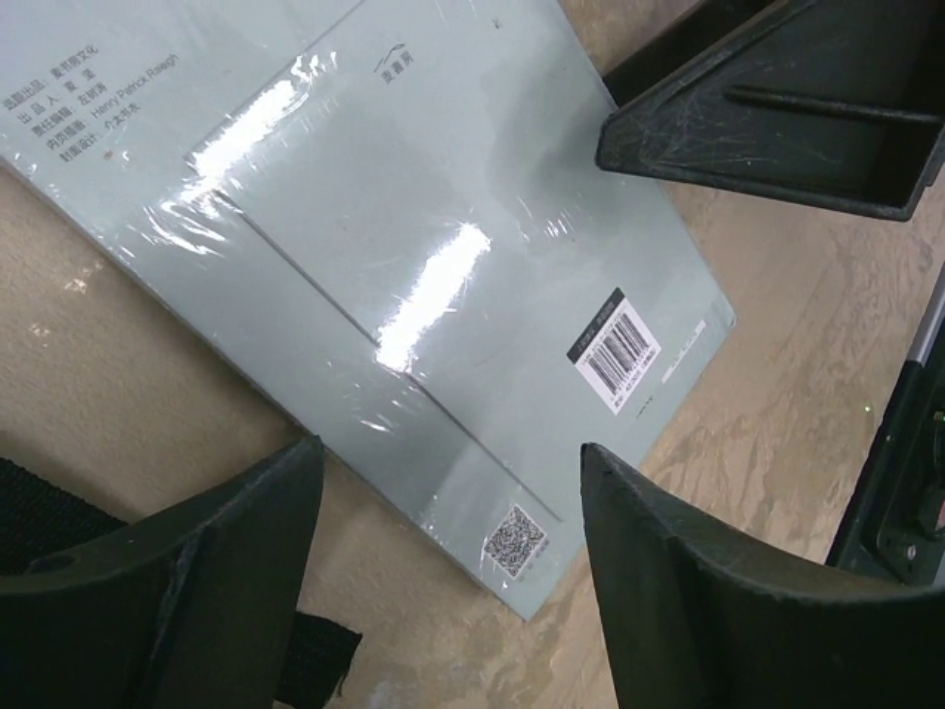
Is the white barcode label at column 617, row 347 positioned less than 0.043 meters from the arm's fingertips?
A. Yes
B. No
B. No
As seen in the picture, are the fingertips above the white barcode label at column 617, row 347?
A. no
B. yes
A. no
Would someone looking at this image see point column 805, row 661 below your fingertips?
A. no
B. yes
B. yes
